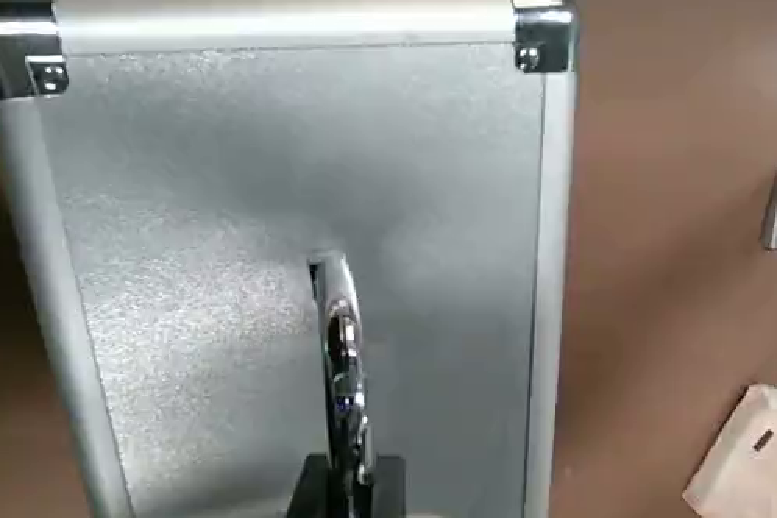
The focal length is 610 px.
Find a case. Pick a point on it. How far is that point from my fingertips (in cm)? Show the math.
Where the fingertips would meet: at (357, 489), depth ≈ 15.6 cm
Case: at (194, 139), depth ≈ 15.1 cm
Forward = object depth - fingertip depth = 15.1 - 15.6 = -0.5 cm
Right of the fingertips ≈ -4.1 cm
Down from the fingertips ≈ -8.9 cm
Total distance = √(forward² + right² + down²) = √((-0.5)² + (-4.1)² + (-8.9)²) = 9.8 cm
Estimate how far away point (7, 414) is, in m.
0.321
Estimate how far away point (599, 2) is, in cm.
32.2
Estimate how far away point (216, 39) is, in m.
0.147
